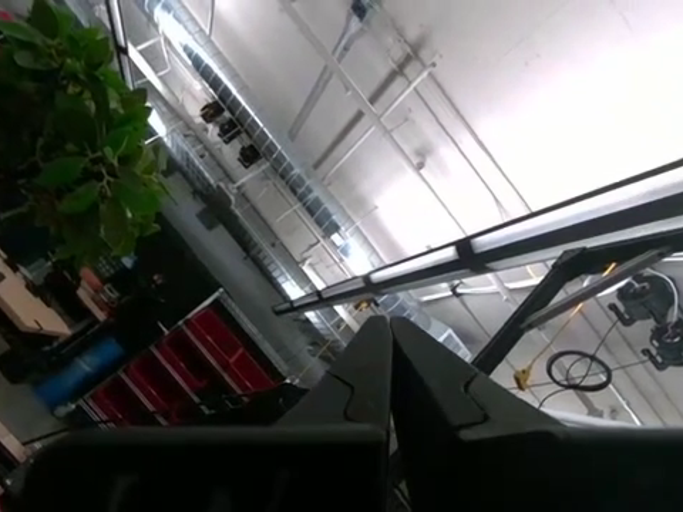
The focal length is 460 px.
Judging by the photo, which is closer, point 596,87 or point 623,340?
point 596,87

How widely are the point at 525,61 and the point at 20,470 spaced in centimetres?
273.0

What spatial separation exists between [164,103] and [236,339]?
119.67 inches

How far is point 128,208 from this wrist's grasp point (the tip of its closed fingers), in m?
0.387

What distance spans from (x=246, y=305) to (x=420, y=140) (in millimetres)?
3232

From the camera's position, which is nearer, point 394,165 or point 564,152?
point 564,152

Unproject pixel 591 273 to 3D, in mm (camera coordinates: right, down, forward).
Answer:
(584, 42, 1063)

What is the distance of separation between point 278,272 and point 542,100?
399.8 cm

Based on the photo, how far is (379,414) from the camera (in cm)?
6.2

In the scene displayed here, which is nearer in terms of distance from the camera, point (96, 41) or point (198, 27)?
point (96, 41)

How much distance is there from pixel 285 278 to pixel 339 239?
113.6 cm

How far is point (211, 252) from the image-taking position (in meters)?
5.727

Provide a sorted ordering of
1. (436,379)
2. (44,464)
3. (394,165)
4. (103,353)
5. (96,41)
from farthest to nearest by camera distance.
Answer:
(103,353)
(394,165)
(96,41)
(436,379)
(44,464)

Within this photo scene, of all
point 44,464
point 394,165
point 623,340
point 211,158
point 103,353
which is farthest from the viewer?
point 211,158

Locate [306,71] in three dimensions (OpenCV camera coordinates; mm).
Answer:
(-301, -1597, 4009)

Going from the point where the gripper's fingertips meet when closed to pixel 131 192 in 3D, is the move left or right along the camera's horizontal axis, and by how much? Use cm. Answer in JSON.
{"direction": "left", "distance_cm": 20.4}

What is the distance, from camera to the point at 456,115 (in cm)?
308.4

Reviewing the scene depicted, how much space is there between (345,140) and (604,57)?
2369 millimetres

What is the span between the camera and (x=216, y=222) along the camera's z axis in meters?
5.880

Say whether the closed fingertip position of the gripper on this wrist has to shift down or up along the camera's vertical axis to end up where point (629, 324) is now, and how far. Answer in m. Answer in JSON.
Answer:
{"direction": "down", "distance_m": 0.411}

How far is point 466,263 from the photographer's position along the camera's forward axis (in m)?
2.411

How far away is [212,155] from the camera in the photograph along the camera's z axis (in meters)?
5.735

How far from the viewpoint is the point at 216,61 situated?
4.621 meters

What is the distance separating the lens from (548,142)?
8.817 feet

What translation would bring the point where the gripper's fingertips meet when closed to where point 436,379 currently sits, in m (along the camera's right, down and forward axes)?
(0.003, -0.001, -0.036)

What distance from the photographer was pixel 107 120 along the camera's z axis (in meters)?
0.399

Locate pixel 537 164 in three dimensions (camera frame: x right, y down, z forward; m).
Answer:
(1.211, -0.567, 2.830)
